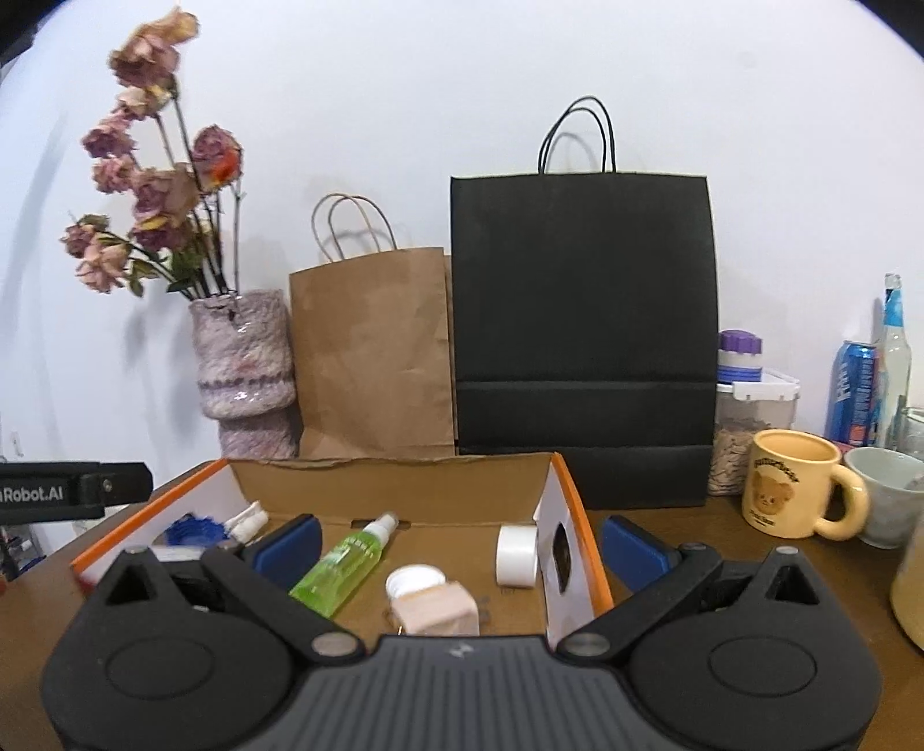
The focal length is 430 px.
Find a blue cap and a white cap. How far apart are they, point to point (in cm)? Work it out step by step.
Blue cap: at (193, 529), depth ≈ 29.3 cm
White cap: at (517, 555), depth ≈ 28.0 cm
Offset across the image ≈ 25.8 cm
Depth offset = 29.3 − 28.0 = 1.3 cm
Distance = √(offset across the image² + depth offset²) = √(25.8² + 1.3²) = 25.8 cm
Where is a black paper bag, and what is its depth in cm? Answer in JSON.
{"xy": [584, 324], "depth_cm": 37.6}
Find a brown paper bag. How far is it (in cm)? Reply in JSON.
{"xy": [372, 353], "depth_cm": 46.9}
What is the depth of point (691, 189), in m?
0.321
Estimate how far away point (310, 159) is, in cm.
48.3
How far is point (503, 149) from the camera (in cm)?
44.1
